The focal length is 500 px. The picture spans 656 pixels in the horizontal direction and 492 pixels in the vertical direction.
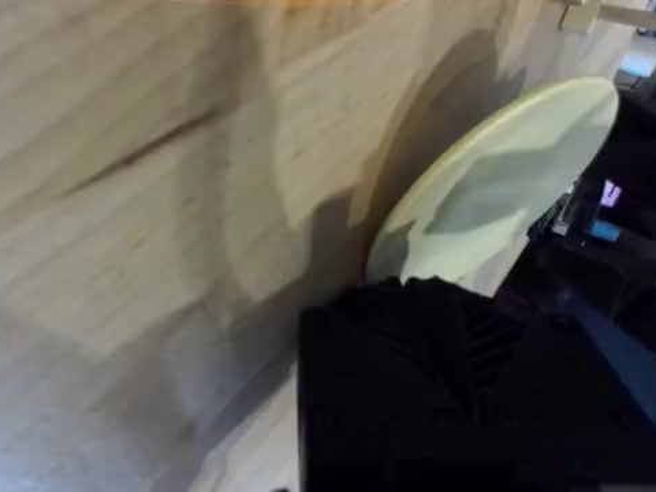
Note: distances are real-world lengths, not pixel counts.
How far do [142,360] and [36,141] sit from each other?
0.05 metres

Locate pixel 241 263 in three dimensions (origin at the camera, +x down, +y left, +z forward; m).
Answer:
(0.004, 0.021, 0.118)

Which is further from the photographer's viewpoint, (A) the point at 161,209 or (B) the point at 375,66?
(B) the point at 375,66

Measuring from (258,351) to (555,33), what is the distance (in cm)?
25.9

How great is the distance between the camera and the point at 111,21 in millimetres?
66

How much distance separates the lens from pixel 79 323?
0.08 metres

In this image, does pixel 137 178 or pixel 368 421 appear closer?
pixel 137 178

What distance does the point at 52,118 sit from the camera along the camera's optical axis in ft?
0.21

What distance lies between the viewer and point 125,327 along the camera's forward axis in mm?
93

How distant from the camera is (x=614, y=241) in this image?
215.2 cm

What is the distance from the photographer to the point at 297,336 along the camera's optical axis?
0.550 feet

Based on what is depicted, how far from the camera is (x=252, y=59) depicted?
0.302 feet

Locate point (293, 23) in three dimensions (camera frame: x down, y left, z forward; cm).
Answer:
(-4.3, 0.7, 9.8)

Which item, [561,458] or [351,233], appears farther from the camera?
[351,233]

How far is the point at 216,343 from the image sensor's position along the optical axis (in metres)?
0.12

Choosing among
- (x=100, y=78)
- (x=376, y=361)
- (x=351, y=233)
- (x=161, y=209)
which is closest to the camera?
(x=100, y=78)

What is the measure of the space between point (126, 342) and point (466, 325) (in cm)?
11.1

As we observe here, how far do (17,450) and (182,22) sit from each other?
7.8 centimetres

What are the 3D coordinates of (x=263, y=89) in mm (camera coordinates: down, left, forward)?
(-31, 13, 98)

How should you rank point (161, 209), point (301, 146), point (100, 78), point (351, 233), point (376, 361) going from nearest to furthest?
point (100, 78), point (161, 209), point (301, 146), point (376, 361), point (351, 233)

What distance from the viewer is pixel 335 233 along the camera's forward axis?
0.16 metres

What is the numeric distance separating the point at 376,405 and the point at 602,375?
0.07 metres

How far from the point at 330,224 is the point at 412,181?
0.05 metres
